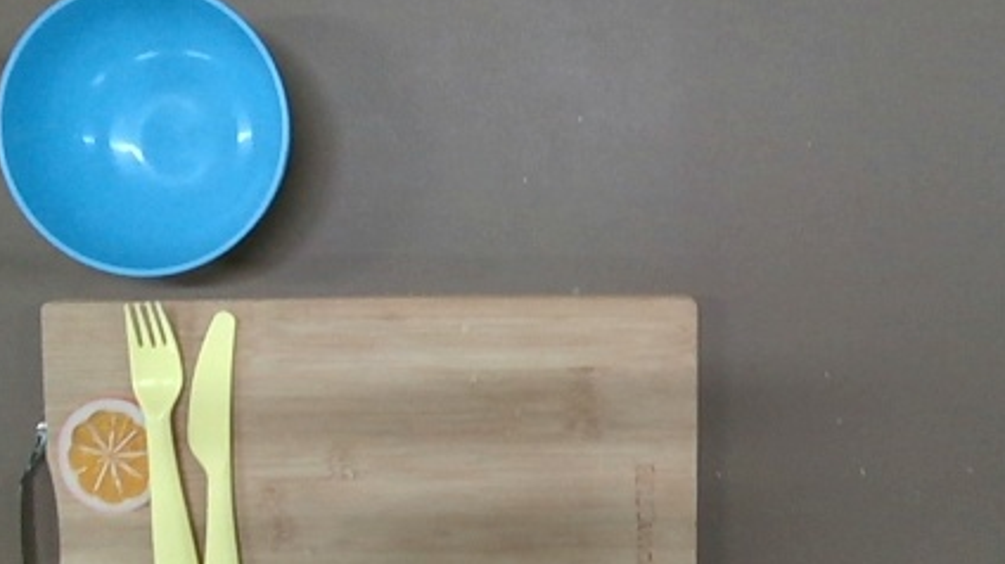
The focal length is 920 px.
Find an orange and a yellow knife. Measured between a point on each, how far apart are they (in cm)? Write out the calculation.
Orange: pixel (105, 456), depth: about 46.3 cm
Yellow knife: pixel (209, 420), depth: about 46.1 cm
Gap across the image: about 5.7 cm
Depth gap = 46.3 - 46.1 = 0.2 cm
Straight-line distance = sqrt(gap across the image^2 + depth gap^2) = sqrt(5.7^2 + 0.2^2) = 5.7 cm
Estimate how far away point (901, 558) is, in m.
0.475
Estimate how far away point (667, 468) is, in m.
0.461
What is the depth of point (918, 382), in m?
0.470
